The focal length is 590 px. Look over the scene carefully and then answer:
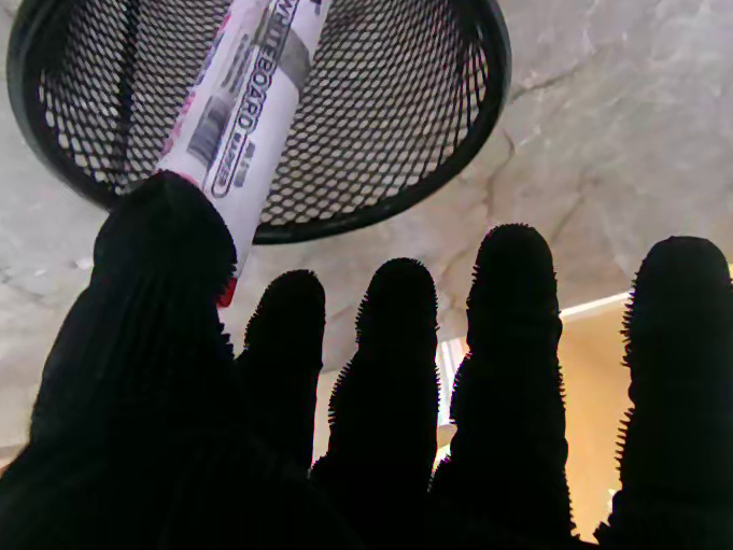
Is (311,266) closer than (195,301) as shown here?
No

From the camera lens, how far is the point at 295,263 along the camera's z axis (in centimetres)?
36.1

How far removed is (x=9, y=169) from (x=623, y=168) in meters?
0.30

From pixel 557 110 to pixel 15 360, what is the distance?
39.6cm

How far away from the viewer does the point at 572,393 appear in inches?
18.56

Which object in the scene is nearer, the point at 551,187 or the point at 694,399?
the point at 694,399

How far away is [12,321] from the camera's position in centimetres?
37.1

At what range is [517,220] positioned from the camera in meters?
0.35

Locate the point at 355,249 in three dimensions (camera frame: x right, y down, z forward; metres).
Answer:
(-0.006, -0.016, 0.356)

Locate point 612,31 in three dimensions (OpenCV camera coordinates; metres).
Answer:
(0.100, -0.098, 0.233)

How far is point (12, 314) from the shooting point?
0.36 metres

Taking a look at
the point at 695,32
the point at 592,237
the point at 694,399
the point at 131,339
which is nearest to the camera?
the point at 131,339

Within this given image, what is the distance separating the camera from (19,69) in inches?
3.77

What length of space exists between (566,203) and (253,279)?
0.640ft

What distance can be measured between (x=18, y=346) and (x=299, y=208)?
340mm

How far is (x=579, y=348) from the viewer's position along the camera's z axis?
0.49m

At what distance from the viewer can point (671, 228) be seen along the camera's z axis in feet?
1.30
